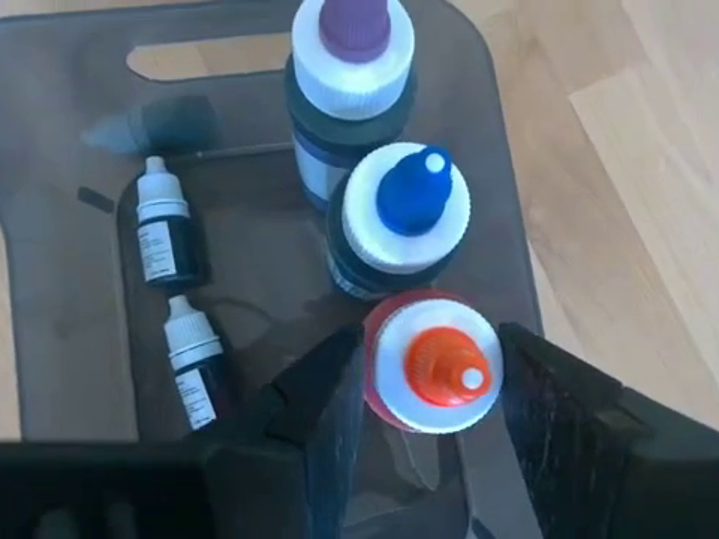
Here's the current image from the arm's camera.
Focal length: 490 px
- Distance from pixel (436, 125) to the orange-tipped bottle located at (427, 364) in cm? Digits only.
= 14.2
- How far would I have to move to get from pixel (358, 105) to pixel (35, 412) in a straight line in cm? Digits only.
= 16.9
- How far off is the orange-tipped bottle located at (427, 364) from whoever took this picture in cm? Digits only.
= 8.9
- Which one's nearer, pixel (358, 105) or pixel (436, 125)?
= pixel (358, 105)
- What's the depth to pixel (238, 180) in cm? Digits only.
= 20.0
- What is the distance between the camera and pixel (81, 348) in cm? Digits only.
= 19.1
